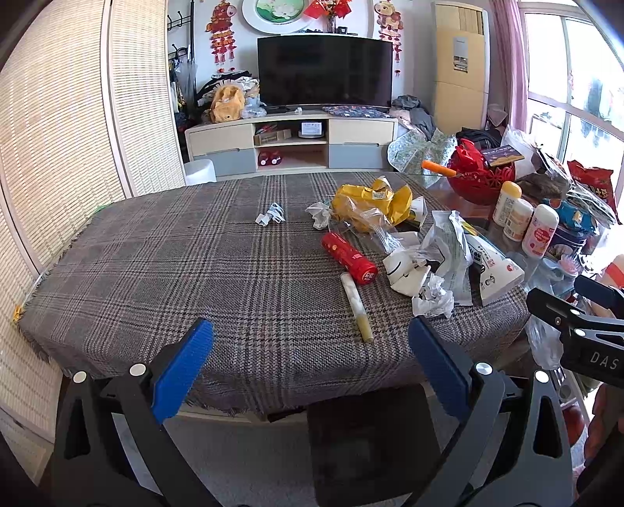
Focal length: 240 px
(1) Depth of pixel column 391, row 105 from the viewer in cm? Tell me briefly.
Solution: Roughly 167.8 centimeters from the viewpoint.
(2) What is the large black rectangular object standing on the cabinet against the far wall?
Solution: It is a flat-screen television.
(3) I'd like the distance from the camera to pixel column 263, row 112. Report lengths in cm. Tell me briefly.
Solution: Somewhere near 141.1 centimeters.
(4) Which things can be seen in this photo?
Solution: In view are a cloth-covered table, crumpled wrappers and packaging, a red cylindrical item, several bottles, a red basket, a television on a cabinet, a folding screen, a window with a curtain, and black and blue gripper jaws.
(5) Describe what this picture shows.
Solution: A gripper faces a table with a grey plaid cloth scattered with crumpled wrappers and cluttered with bottles and bags on the right, in a living room with a television and red wall decorations behind.
